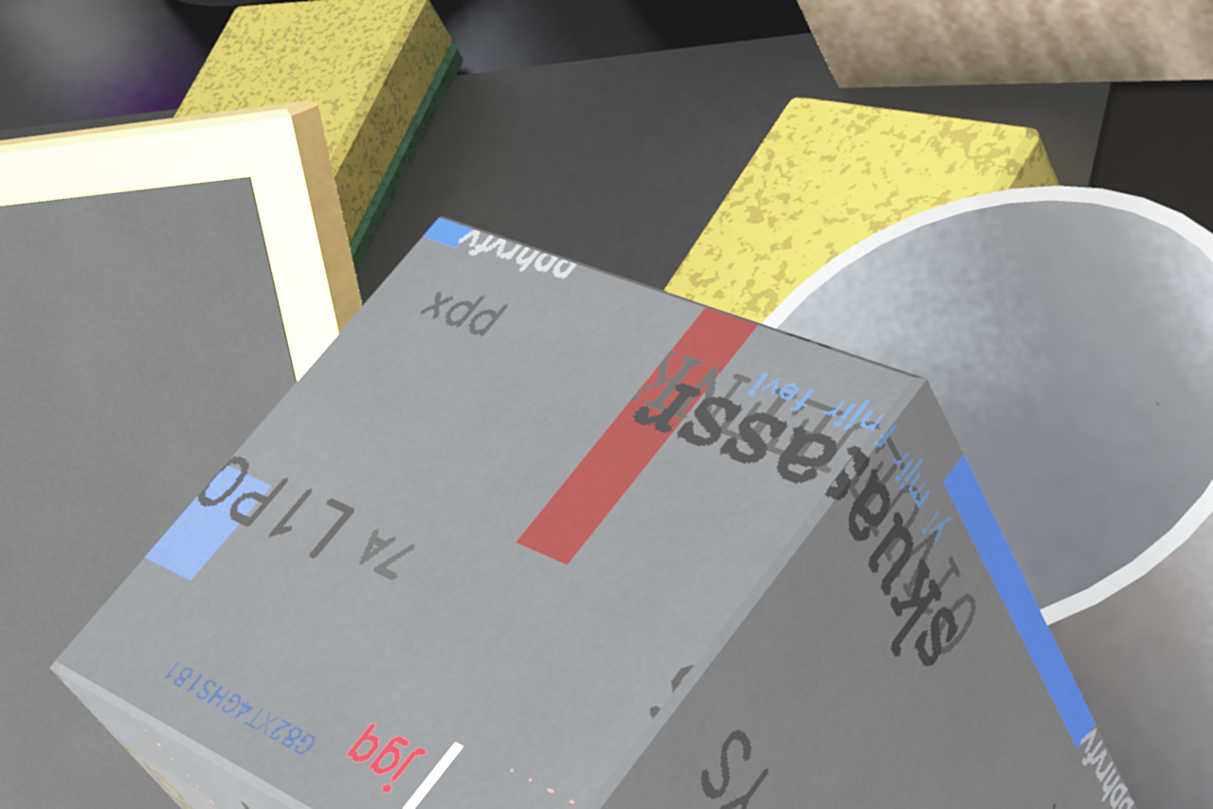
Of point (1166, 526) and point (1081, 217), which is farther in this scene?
point (1166, 526)

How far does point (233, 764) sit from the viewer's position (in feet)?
0.895

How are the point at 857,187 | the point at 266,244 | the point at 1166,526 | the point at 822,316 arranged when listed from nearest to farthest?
the point at 266,244
the point at 822,316
the point at 1166,526
the point at 857,187

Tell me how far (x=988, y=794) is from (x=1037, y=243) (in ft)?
0.499

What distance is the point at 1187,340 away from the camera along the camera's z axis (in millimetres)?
428

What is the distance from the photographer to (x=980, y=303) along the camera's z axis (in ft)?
1.454

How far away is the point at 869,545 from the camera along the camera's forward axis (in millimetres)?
271

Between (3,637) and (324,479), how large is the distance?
17.3 centimetres

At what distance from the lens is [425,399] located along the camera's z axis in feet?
0.973

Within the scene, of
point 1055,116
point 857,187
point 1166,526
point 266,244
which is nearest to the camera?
point 266,244

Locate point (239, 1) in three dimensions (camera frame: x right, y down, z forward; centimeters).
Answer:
(-10.1, -11.1, 75.1)

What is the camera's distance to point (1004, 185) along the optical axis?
21.00 inches

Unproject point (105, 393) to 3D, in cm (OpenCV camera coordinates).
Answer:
(-7.8, -0.2, 42.5)

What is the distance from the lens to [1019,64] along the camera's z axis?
60.4 centimetres

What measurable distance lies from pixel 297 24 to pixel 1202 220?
24.8 cm

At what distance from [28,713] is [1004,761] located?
207 mm

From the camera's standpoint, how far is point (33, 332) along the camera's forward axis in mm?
428

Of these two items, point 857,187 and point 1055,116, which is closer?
point 857,187

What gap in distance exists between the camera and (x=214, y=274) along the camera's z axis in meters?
0.410

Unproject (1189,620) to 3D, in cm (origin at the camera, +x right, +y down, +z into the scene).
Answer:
(8.2, 3.0, 38.6)

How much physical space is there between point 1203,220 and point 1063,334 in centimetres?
12.9

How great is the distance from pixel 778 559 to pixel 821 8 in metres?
0.367
